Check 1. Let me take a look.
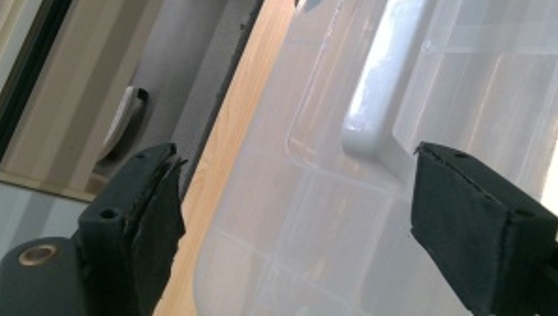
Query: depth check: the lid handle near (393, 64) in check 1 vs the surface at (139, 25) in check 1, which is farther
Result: the surface at (139, 25) in check 1
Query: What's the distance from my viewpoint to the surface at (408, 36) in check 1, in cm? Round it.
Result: roughly 12cm
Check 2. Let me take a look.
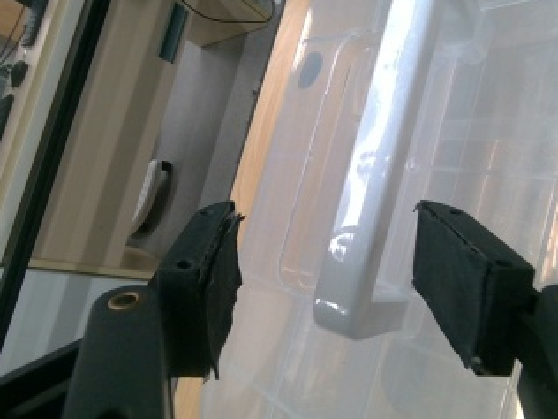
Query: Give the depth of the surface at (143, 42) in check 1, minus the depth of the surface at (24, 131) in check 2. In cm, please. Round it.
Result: 27cm
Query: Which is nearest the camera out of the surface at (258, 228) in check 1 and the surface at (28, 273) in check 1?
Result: the surface at (28, 273) in check 1
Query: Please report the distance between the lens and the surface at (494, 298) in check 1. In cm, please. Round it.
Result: roughly 8cm
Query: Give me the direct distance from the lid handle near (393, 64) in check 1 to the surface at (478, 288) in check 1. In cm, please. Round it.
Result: roughly 7cm
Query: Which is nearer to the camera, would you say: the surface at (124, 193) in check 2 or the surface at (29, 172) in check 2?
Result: the surface at (29, 172) in check 2
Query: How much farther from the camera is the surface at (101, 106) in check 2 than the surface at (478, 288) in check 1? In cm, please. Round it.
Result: 118cm
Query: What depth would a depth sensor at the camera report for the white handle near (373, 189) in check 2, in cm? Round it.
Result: roughly 10cm
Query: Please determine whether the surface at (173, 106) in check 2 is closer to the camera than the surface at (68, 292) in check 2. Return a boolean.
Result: false
